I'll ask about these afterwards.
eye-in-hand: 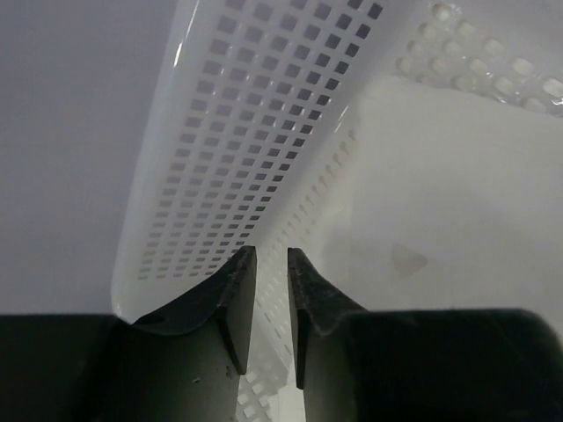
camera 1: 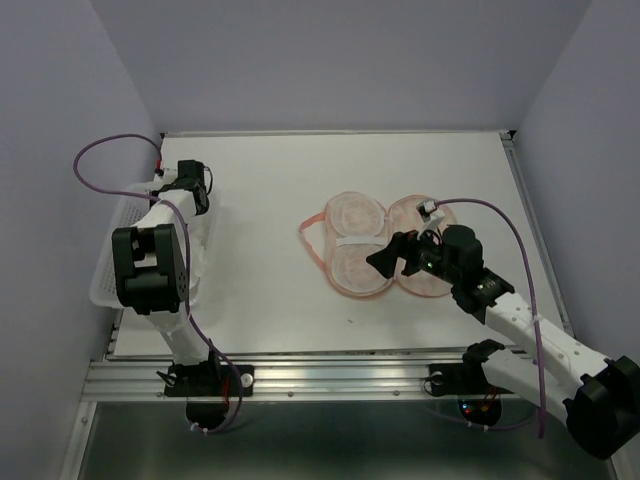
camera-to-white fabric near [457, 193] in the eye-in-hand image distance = 17 cm
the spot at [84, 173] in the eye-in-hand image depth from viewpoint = 20 cm
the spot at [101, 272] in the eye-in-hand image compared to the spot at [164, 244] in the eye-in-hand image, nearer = the spot at [164, 244] in the eye-in-hand image
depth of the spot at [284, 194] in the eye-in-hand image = 26 cm
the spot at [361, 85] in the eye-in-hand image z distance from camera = 20 cm
